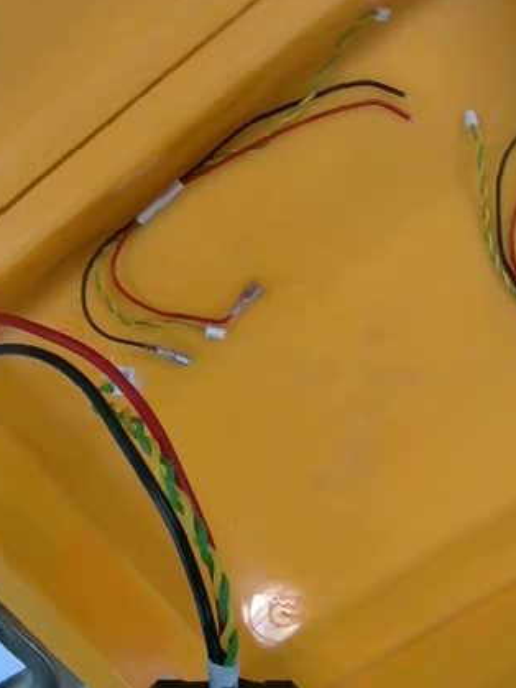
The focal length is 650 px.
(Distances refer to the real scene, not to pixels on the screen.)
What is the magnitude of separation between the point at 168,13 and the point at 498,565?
11.54 inches

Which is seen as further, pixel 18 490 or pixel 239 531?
pixel 239 531

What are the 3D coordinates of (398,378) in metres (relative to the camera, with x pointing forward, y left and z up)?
(0.304, -0.065, -0.016)

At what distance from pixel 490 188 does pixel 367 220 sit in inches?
2.11

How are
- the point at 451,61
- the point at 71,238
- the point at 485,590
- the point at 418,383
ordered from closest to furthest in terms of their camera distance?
the point at 71,238, the point at 451,61, the point at 418,383, the point at 485,590

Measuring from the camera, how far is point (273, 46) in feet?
0.68

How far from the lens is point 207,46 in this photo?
0.21 meters

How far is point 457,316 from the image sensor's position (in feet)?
0.98

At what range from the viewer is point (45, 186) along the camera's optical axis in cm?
21.3

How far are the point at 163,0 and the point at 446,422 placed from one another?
21.9 centimetres

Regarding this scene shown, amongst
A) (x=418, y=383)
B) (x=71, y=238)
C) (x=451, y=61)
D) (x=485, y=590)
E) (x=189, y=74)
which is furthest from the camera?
(x=485, y=590)

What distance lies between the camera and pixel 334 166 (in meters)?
0.28

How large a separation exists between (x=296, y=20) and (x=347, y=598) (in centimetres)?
26.8

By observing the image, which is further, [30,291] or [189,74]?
[30,291]

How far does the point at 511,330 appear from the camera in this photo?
0.986 ft

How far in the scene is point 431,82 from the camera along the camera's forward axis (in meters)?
0.27

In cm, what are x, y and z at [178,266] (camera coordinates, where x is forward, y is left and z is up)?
(28.5, 3.5, 3.3)

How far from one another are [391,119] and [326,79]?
0.103ft

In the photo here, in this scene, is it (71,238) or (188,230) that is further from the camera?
(188,230)

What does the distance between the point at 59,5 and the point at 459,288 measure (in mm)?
202

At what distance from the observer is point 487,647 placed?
31.4 centimetres

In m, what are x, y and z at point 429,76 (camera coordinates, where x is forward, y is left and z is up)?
(0.272, -0.069, 0.108)

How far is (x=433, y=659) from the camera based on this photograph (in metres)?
0.33
